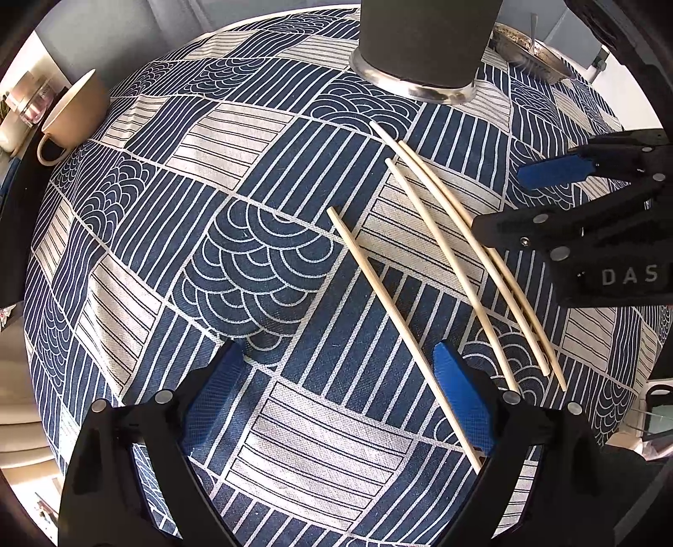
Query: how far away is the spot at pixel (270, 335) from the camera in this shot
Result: 0.119 m.
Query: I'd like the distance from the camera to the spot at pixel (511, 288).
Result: 0.122 m.
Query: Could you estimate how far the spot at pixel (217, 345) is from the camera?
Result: 0.117 m.
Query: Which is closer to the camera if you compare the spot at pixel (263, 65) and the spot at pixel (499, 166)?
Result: The spot at pixel (499, 166).
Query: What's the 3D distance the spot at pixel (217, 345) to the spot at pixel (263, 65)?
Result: 0.238 m.
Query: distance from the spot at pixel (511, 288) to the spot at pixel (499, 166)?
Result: 0.089 m.
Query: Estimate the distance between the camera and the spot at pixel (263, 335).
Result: 0.119 m.
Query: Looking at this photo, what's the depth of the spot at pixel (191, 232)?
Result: 0.133 m.
